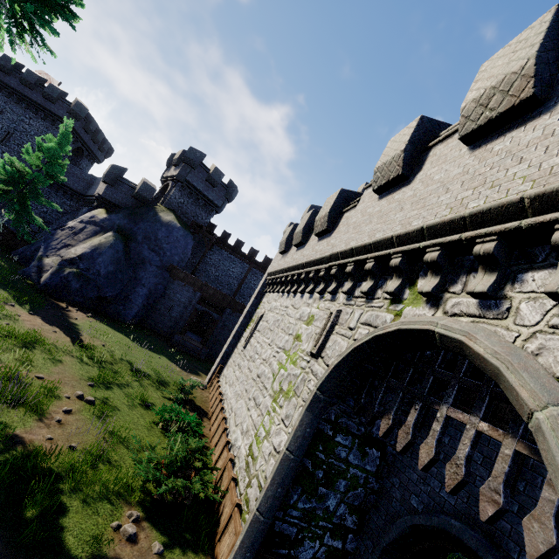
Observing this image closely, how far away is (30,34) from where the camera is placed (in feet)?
48.3

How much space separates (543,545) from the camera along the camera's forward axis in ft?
9.16

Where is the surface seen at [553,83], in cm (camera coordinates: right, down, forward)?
(434, -311, 443)

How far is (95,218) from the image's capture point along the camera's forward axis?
23.7 metres

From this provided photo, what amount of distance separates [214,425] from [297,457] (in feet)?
24.7

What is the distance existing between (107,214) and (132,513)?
24282 mm

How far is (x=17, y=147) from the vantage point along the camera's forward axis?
31.8 meters

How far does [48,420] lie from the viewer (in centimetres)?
798

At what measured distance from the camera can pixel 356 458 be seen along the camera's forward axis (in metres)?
6.73

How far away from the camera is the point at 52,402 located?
8.84 meters

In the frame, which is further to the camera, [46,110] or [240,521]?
[46,110]

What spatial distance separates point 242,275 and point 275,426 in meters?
26.8

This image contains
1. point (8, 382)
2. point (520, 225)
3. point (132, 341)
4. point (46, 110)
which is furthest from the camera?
point (46, 110)

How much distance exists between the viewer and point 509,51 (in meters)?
5.12

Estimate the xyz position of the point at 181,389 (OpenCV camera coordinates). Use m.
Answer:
(-4.99, 5.56, 14.18)

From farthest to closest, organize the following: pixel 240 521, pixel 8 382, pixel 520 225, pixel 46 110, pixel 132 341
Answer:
pixel 46 110 > pixel 132 341 > pixel 8 382 > pixel 240 521 > pixel 520 225

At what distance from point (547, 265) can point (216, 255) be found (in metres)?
31.5

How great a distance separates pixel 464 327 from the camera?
3928mm

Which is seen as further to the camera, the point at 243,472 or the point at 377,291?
the point at 243,472

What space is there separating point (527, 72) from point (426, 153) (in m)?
2.70

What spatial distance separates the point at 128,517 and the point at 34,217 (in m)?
23.9

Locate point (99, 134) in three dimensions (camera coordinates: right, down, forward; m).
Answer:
(-24.46, -19.72, 37.91)

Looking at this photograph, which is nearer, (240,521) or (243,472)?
(240,521)
